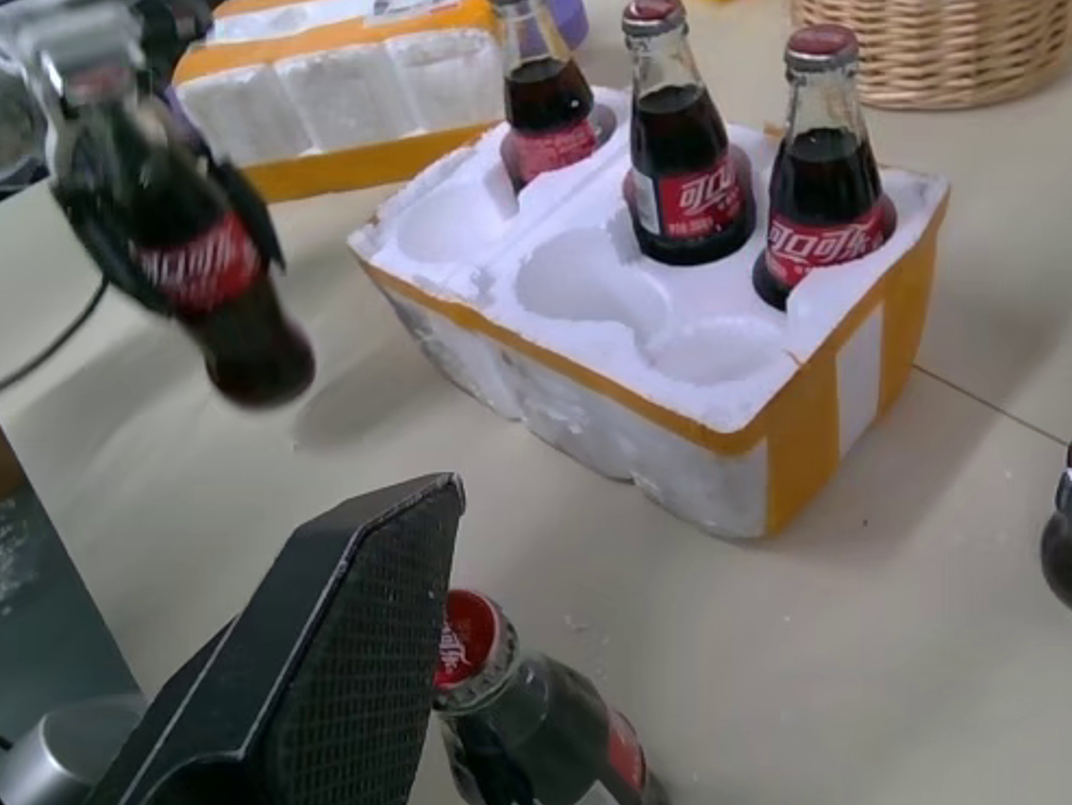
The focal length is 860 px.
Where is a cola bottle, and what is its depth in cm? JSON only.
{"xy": [831, 212], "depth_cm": 35.3}
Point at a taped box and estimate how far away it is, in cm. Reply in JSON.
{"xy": [720, 401], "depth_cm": 32.9}
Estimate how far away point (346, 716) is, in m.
0.068
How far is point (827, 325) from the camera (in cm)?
34.2
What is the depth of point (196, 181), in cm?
38.1
